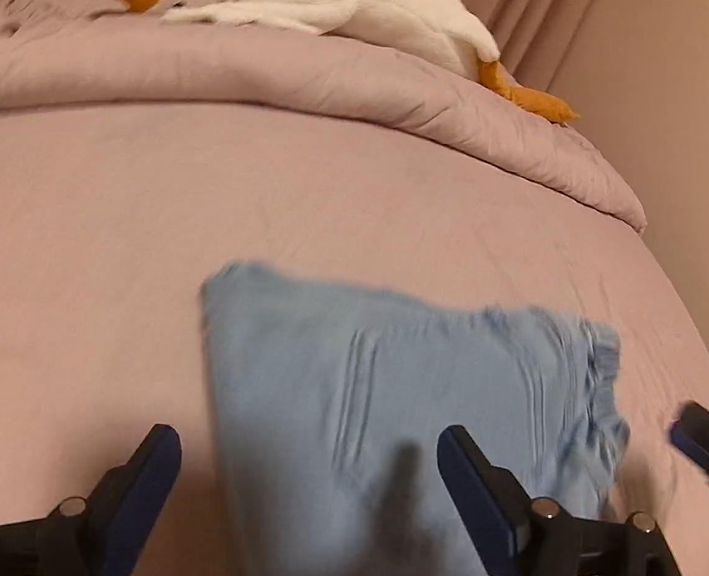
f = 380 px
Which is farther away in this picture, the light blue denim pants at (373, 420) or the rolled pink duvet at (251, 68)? The rolled pink duvet.
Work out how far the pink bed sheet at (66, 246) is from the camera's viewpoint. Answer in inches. About 7 in.
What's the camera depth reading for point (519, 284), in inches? About 13 in.
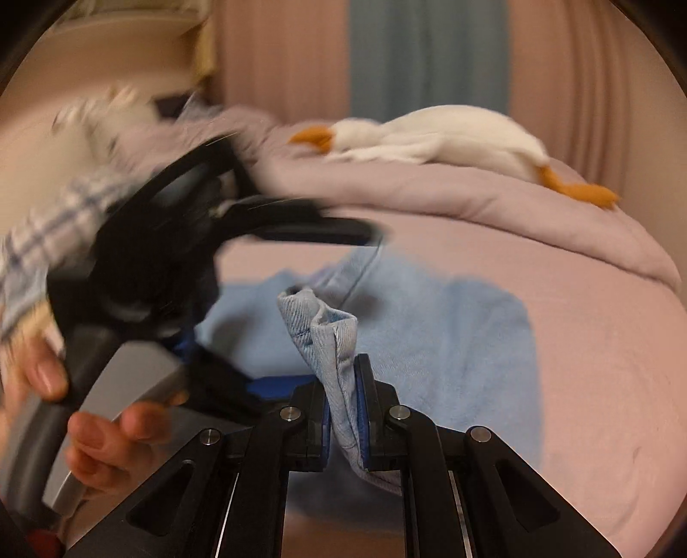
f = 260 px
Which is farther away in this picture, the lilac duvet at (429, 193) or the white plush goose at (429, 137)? The white plush goose.
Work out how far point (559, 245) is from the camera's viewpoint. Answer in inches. About 14 in.
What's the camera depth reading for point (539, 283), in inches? About 11 in.
